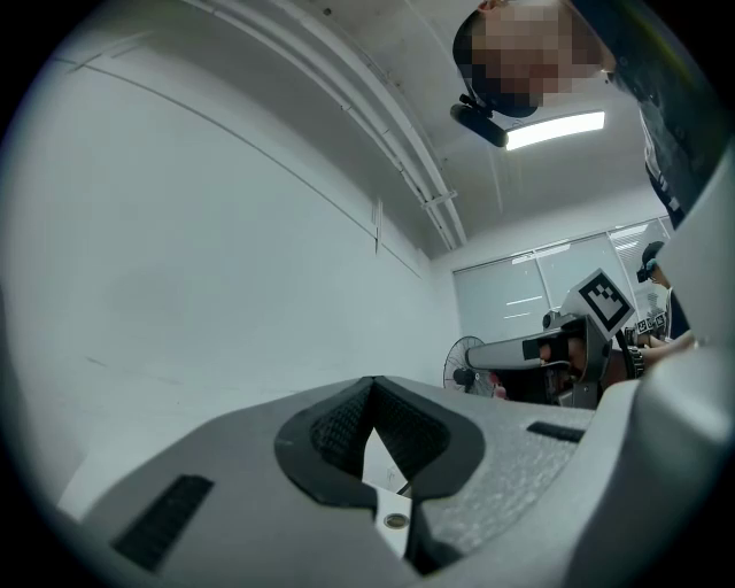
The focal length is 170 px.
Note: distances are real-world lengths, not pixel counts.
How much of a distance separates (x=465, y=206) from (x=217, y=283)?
3149 millimetres

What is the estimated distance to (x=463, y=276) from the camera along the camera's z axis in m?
2.182

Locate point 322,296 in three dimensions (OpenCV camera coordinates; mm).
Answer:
(-238, 24, 870)

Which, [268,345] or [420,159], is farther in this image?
[420,159]

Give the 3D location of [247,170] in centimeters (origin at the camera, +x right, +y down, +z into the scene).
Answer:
(-58.1, -58.5, 63.0)

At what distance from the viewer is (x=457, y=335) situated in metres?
1.996

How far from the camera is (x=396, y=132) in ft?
3.452

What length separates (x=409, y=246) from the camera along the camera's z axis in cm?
198.8

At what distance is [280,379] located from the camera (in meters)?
0.613

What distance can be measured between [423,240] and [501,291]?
1288 mm

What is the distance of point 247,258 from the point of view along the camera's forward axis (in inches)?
23.87

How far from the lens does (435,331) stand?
2.109m

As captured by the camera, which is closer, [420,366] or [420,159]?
[420,159]

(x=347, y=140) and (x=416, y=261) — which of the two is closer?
(x=347, y=140)

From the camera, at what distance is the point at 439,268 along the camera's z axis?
2424 millimetres

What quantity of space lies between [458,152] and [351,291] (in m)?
2.473

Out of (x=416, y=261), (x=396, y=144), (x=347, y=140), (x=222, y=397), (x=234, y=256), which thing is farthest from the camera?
(x=416, y=261)

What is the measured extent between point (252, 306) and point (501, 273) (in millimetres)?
2479

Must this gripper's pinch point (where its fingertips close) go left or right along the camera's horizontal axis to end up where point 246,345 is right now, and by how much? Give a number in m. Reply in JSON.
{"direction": "left", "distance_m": 0.456}

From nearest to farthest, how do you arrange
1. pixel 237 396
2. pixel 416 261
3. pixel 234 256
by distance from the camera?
pixel 237 396
pixel 234 256
pixel 416 261

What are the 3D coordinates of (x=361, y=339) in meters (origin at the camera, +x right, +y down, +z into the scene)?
(-0.045, 0.287, 1.031)

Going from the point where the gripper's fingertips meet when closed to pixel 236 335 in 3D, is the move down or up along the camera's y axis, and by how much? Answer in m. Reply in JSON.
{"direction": "down", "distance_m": 0.104}

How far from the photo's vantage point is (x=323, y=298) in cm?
87.6

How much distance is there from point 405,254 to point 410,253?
142 mm

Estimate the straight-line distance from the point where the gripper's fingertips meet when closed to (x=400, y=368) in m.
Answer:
1.343

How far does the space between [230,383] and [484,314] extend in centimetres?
236.8

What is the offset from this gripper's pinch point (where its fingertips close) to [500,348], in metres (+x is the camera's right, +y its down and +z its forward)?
(0.122, 0.002, 0.033)
